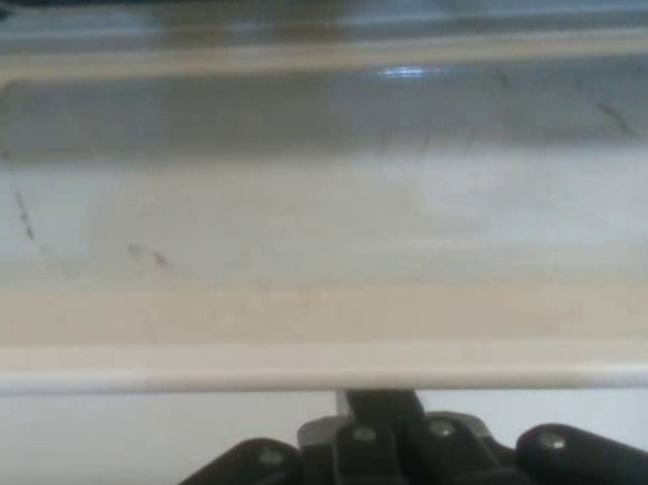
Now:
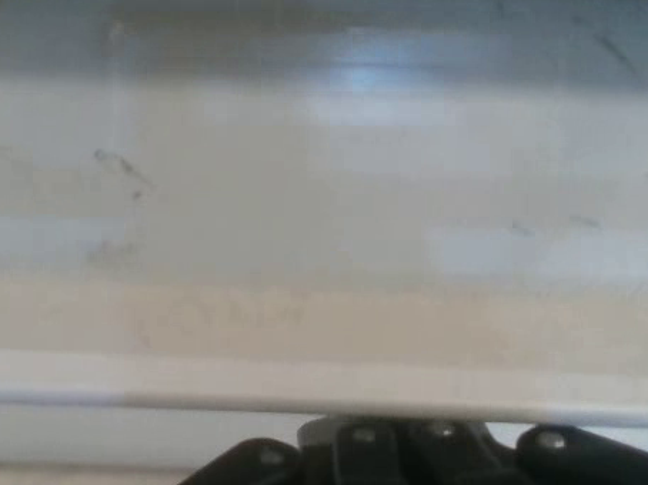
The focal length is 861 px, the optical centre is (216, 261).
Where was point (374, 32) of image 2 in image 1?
[386, 111]
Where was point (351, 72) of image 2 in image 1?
[366, 152]
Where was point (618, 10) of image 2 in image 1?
[620, 77]
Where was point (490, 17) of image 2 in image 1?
[496, 92]
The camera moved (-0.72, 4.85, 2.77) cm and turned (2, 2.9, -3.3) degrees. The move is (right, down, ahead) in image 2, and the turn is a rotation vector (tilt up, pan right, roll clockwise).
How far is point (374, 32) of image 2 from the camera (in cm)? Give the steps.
In image 1: (386, 111)
Lens distortion: small
Without the rotation = (386, 111) rotated by (-2, -2.9, 3.3) degrees = (348, 152)
Shift in y = 152 - 32 = 120 px
Pixels from centre = 152 - 261 = -109 px
Depth = (focal length · move down - pixels from centre · move ahead) / shift = (861 · 4.85 - (-109) · 2.77) / 120 = (4175.85 - (-301.93)) / 120 = 4477.78 / 120 = 37.3 cm
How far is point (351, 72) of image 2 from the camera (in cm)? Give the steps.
In image 1: (366, 152)
Lens distortion: small
Without the rotation = (366, 152) rotated by (-2, -2.9, 3.3) degrees = (326, 191)
Shift in y = 191 - 72 = 119 px
Pixels from centre = 191 - 261 = -70 px
Depth = (focal length · move down - pixels from centre · move ahead) / shift = (861 · 4.85 - (-70) · 2.77) / 119 = (4175.85 - (-193.9)) / 119 = 4369.75 / 119 = 36.7 cm
